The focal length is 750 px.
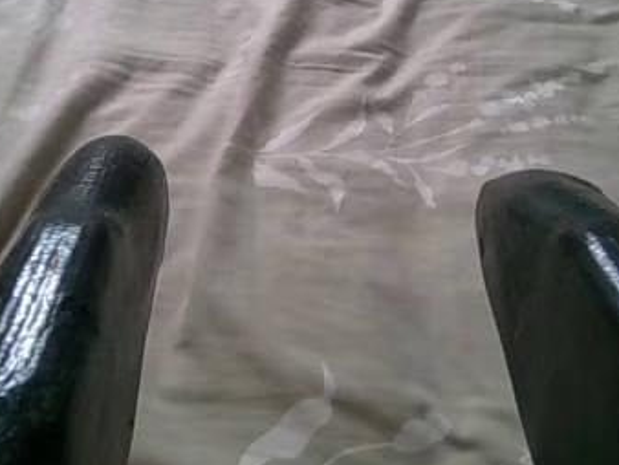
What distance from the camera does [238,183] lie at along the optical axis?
0.46 meters

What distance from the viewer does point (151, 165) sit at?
94 millimetres

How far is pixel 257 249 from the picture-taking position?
42.8 centimetres

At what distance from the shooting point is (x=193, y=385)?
37.7 centimetres

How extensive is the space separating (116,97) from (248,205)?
14.9 cm

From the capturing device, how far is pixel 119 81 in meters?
0.53

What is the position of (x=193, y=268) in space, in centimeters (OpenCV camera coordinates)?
(-6.7, 2.0, 42.3)

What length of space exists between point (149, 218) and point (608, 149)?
0.43m

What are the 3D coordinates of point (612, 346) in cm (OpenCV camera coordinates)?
(2.7, 1.0, 7.0)

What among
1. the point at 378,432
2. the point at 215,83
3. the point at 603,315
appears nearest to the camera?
the point at 603,315

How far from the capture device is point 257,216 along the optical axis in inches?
17.49

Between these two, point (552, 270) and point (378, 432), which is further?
point (378, 432)

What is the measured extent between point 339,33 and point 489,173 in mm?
171

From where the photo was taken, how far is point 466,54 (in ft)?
1.74

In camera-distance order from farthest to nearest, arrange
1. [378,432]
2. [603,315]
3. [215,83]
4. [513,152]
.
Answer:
[215,83] → [513,152] → [378,432] → [603,315]

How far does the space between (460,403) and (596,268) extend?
11.90 inches

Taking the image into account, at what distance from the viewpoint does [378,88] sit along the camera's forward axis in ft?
1.68

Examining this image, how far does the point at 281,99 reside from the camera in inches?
20.03

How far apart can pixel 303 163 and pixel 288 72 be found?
0.302 feet

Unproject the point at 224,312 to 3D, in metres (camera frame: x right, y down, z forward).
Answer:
(-0.047, 0.042, 0.403)

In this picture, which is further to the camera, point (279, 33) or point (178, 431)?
point (279, 33)

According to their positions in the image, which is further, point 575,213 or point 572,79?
point 572,79

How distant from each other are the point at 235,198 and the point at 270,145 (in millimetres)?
49
